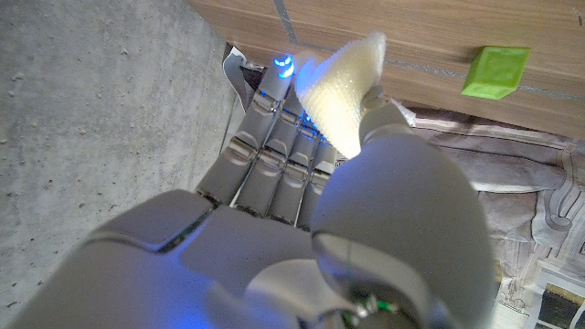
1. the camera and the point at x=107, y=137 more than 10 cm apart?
yes
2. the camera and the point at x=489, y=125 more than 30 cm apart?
yes
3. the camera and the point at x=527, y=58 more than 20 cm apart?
yes
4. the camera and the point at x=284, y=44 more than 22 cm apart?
yes
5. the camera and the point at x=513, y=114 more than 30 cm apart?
yes
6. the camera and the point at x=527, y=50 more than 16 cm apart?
yes
